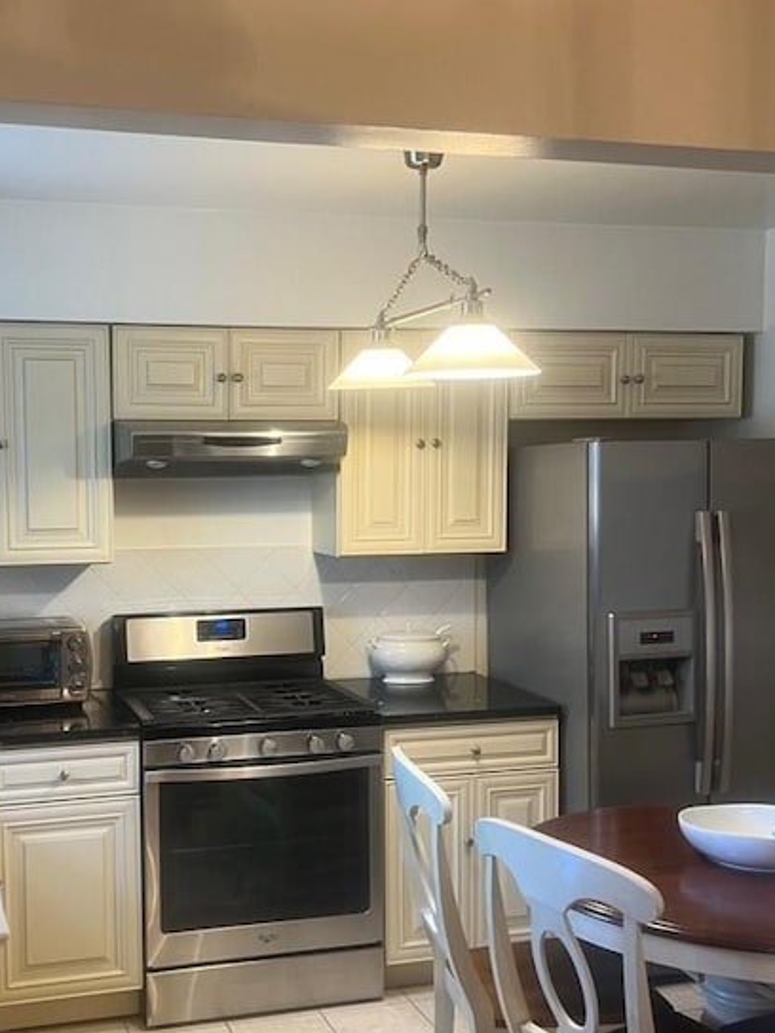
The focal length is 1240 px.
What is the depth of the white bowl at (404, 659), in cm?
427.7
